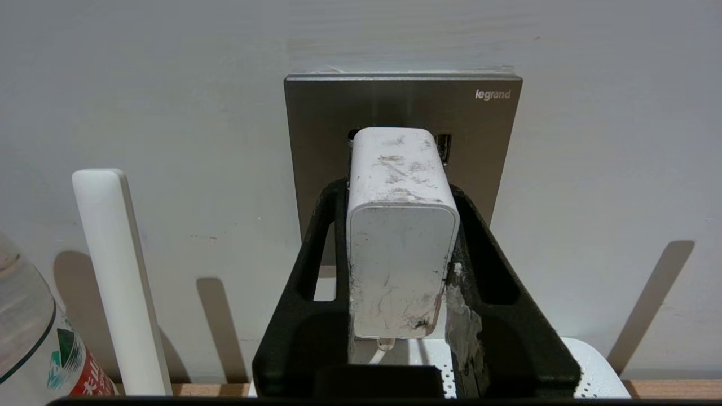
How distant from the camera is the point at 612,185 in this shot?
162 mm

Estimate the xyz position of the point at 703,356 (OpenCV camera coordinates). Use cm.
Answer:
(21.2, 9.2, 22.7)

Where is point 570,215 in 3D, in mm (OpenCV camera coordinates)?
(97, 3, 170)

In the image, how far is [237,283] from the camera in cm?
19.1

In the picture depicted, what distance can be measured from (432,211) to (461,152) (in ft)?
0.19

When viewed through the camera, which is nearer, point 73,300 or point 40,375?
point 40,375

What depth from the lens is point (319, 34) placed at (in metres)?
0.13

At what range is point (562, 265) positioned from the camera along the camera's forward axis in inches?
7.31

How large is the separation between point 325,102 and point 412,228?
0.200 feet

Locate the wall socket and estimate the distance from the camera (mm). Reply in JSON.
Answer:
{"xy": [484, 129], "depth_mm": 138}

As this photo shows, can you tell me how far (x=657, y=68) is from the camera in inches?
5.34

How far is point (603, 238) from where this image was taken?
0.581 feet

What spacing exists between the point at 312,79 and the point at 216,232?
0.09 metres

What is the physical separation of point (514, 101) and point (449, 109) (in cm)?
2.4

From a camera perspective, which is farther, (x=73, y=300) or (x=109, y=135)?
(x=73, y=300)

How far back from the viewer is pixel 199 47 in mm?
131

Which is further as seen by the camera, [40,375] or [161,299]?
[161,299]

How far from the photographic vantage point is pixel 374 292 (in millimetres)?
111

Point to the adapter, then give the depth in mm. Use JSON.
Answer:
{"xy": [398, 225], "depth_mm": 97}
